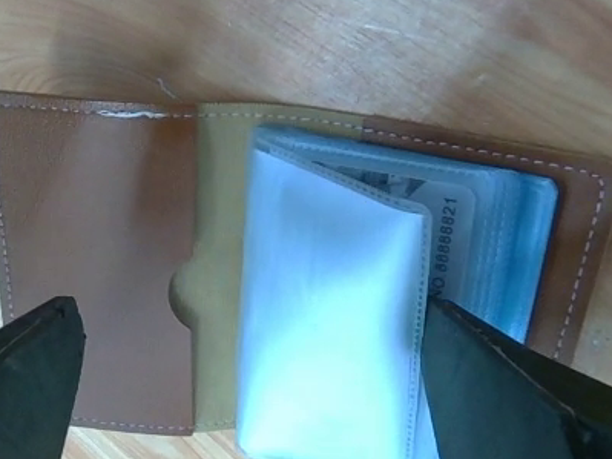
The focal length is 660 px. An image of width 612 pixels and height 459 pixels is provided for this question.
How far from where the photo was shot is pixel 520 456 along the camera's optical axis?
92mm

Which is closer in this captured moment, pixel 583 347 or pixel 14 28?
pixel 583 347

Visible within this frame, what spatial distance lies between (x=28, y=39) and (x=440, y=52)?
124 mm

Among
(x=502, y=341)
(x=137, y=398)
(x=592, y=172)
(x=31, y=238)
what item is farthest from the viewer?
(x=137, y=398)

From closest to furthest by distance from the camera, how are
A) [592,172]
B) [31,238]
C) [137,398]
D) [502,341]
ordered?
[502,341] → [592,172] → [31,238] → [137,398]

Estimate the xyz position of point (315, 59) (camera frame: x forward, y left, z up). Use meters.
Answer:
(0.162, -0.002, 0.042)

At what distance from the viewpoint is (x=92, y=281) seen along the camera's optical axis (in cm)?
17.9

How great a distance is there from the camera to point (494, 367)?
0.333 feet

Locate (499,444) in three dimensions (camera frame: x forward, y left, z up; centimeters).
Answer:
(10.0, -2.8, -3.2)

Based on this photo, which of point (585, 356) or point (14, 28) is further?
point (14, 28)

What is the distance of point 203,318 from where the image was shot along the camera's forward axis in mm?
186

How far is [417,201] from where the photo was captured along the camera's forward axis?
0.148 m

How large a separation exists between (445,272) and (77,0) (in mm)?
126

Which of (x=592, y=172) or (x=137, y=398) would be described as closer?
(x=592, y=172)

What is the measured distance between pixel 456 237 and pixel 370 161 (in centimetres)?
2.6

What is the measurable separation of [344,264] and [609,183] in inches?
2.33

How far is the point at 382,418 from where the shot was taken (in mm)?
163

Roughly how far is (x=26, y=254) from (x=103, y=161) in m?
0.037

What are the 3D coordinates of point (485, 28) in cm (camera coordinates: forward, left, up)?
(14.5, -3.8, 4.3)

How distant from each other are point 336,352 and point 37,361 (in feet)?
0.242

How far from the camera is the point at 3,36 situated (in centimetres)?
19.8

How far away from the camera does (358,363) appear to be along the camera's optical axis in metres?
0.161

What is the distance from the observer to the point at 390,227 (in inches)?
5.72
